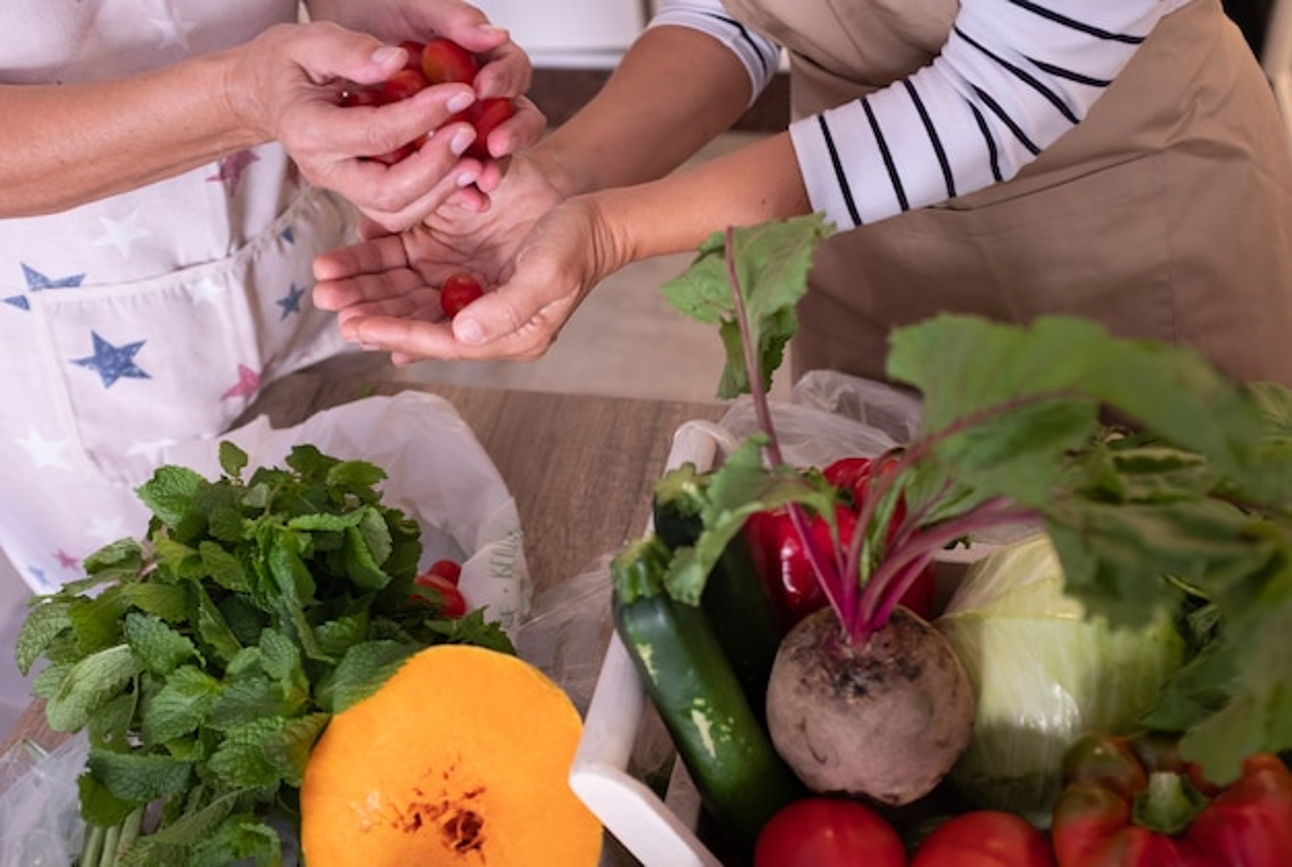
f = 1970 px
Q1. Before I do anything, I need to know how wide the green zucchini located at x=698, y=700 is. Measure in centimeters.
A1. I'd say 4 cm.

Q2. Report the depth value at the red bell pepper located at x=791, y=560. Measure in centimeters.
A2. Approximately 111 cm.

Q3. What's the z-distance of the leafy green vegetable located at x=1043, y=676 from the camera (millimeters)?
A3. Its depth is about 1068 mm.

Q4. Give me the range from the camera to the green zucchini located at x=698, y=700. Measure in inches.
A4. It's roughly 41 in from the lens.

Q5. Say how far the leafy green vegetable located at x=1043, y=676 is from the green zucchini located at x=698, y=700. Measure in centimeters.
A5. Around 19 cm, point to point.

